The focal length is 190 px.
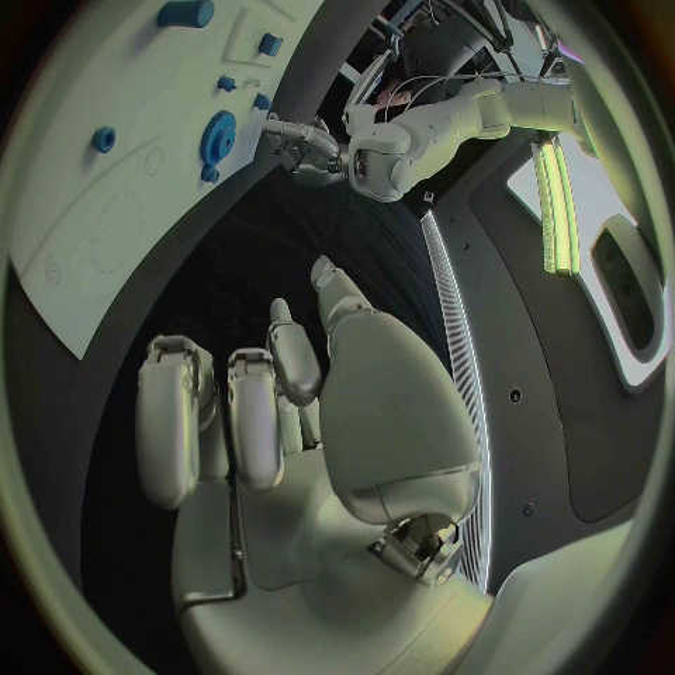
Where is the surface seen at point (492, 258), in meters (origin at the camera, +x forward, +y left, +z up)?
(1.421, -1.595, 0.631)

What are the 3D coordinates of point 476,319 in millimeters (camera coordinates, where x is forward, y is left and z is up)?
(1410, -1288, 125)

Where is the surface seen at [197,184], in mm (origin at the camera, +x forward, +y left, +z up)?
(190, 185, 168)

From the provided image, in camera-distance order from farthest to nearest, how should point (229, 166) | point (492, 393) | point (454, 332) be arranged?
point (454, 332), point (492, 393), point (229, 166)

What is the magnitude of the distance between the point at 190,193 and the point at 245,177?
21.0 cm

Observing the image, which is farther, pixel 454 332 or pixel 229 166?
pixel 454 332

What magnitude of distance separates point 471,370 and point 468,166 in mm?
2703

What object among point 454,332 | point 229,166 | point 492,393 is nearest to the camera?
point 229,166

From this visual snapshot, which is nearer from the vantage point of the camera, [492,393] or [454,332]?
[492,393]

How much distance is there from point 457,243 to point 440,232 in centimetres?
43.6

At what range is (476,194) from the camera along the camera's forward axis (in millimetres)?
1842

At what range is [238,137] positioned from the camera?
0.21 m

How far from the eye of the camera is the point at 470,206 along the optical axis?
1883 millimetres

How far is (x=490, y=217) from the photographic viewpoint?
5.120ft

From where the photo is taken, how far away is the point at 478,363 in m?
1.25

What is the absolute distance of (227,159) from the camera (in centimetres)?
22.4

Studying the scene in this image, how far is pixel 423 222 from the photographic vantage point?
8.598 ft

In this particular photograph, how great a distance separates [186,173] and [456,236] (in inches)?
104.69

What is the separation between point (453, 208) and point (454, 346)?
184.6 cm

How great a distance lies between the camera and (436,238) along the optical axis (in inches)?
88.83

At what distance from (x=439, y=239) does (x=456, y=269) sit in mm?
606

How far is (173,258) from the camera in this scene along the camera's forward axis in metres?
0.23
